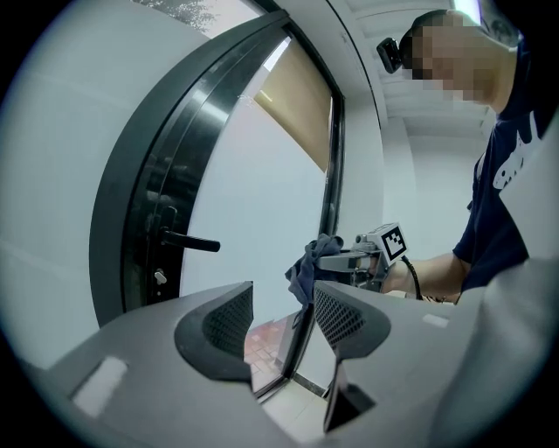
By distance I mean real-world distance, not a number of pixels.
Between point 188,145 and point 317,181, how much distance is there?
2.011 feet

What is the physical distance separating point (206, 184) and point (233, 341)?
32.1cm

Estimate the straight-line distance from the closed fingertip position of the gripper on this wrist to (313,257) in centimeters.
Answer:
12.6

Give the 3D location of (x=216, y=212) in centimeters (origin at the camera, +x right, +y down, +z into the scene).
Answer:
(-16.5, -2.5, 31.9)

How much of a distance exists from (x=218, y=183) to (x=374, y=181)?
870mm

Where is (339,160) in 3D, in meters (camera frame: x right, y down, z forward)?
(0.415, -0.432, 0.835)

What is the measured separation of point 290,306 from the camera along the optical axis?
61.0 centimetres

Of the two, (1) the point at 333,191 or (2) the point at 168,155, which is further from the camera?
(1) the point at 333,191

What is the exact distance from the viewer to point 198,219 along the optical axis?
0.29m

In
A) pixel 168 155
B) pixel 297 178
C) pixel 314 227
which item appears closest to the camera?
pixel 168 155

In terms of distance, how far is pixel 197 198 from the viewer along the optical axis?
0.28 metres

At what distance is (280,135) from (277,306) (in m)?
0.72

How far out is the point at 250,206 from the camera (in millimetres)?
396

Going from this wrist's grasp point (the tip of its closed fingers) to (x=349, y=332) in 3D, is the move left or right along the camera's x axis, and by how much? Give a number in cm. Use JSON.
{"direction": "right", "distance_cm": 2.8}

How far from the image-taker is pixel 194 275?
0.28m

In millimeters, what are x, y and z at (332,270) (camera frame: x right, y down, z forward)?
(93, 88, 219)

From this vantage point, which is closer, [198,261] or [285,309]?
[198,261]

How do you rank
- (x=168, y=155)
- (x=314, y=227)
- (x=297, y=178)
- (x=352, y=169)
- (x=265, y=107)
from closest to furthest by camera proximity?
(x=168, y=155)
(x=265, y=107)
(x=297, y=178)
(x=314, y=227)
(x=352, y=169)

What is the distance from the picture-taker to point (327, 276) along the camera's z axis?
0.764 feet

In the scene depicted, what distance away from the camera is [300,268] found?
0.25 m

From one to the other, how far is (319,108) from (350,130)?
0.39m

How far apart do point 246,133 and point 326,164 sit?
54.5 cm

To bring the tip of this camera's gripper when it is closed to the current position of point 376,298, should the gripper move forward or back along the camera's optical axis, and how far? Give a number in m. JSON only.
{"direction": "back", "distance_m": 0.060}

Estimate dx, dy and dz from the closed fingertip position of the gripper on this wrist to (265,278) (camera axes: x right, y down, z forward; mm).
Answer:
(-62, 159, 358)

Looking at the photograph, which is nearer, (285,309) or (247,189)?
(247,189)

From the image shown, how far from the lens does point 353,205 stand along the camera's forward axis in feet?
2.55

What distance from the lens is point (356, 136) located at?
81.9cm
